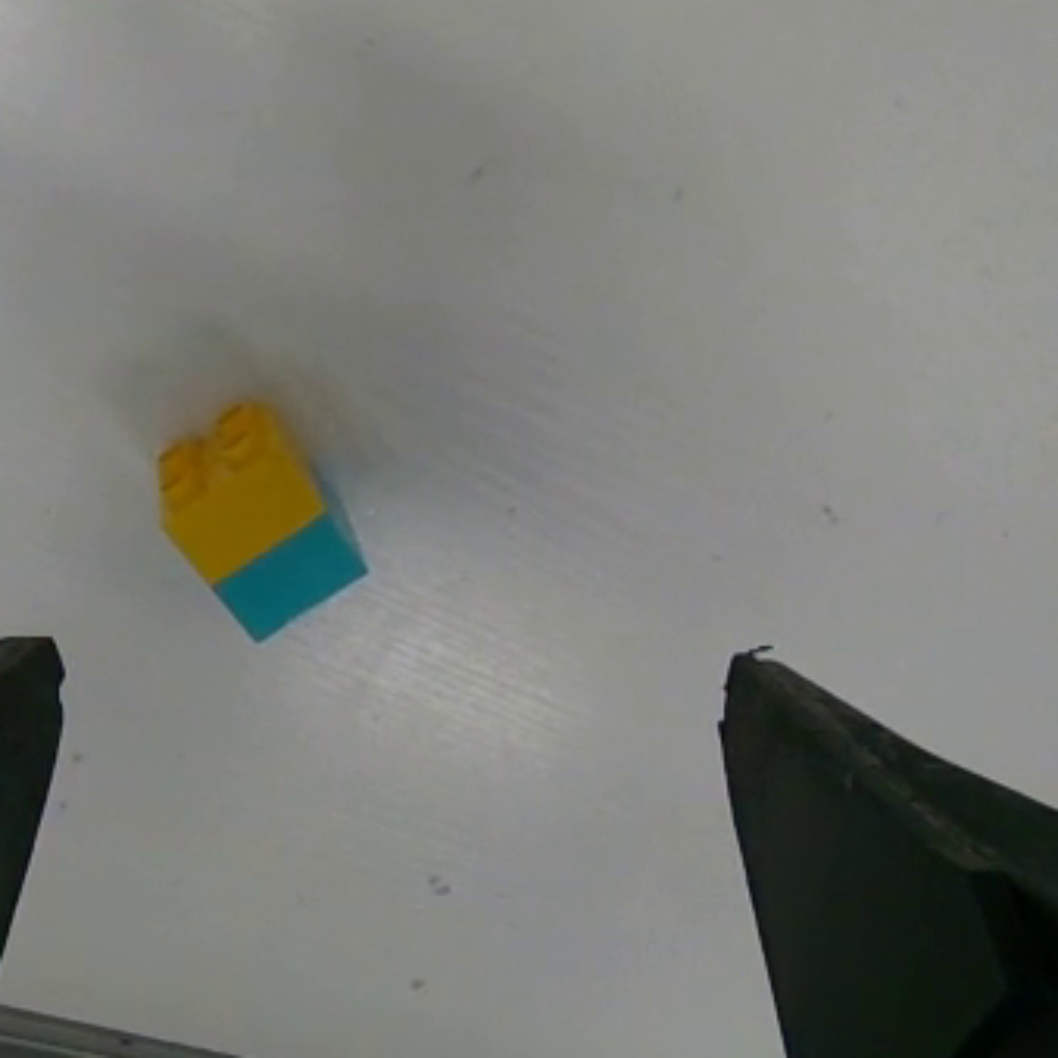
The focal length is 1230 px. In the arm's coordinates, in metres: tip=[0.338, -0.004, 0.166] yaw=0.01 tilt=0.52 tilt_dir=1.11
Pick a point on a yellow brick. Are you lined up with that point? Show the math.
Yellow brick: pixel (235, 488)
Spot straight below the gripper: (247, 343)
Error right in the image ≈ -0.007 m
Error up in the image ≈ -0.024 m
Image right, in the arm's axes = (cos(yaw), sin(yaw)) = (cos(0.01), sin(0.01)) = (1.000, 0.010)
Image up, in the arm's axes = (-sin(yaw), cos(yaw)) = (-0.010, 1.000)
Move = error right × image right + error up × image up = -0.007 × (1.000, 0.010) + (-0.024) × (-0.010, 1.000) = (-0.007, -0.024) m
Goal = tip + move = (0.338, -0.004) + (-0.007, -0.024) = (0.331, -0.028) m
Distance to move = √((-0.007)² + (-0.024)²) = 0.025 m
Lined up (within 0.02 m)? 0.025 ≥ 0.02, so no
